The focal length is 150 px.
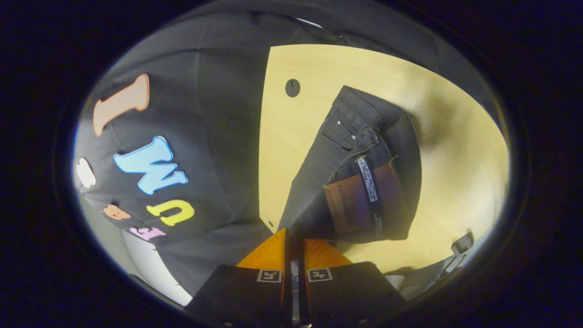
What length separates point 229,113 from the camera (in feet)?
1.657

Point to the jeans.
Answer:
(360,150)

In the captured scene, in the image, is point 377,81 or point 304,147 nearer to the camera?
point 377,81

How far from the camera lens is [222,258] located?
1018mm

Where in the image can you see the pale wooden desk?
(455, 150)

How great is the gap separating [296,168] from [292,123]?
0.559 ft

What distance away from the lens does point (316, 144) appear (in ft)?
1.184

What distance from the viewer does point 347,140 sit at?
280 mm

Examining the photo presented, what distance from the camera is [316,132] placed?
35.4 cm

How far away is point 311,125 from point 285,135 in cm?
12.6

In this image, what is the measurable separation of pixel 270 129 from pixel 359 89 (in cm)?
37.7

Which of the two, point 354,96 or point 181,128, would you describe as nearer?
point 354,96

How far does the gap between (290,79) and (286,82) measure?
2.0 cm

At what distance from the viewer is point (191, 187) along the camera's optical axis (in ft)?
2.151

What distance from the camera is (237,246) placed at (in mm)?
1130

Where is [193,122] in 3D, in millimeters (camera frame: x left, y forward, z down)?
(375, 436, -195)

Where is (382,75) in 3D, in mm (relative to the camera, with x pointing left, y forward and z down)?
(-158, 165, -181)

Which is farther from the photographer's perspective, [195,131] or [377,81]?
[195,131]

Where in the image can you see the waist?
(319, 214)

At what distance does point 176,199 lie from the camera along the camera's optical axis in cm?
63.4
